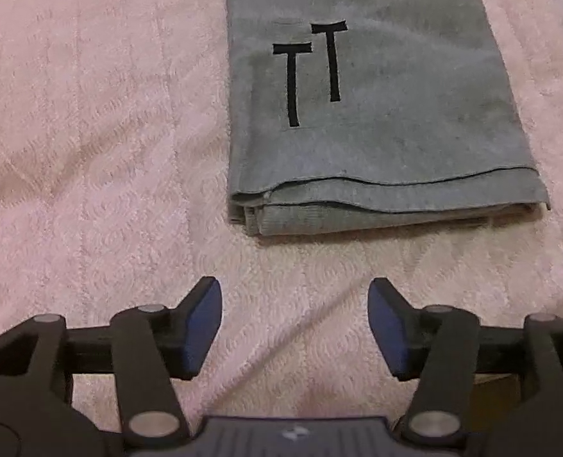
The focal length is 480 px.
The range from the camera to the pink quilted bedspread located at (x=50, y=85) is 35 centimeters.
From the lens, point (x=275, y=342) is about 30 centimeters away.
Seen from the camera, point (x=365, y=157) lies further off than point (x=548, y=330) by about 24 centimeters.
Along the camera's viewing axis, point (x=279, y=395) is 30 centimeters out.
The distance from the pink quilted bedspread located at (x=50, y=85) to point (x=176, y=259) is 18 centimeters.
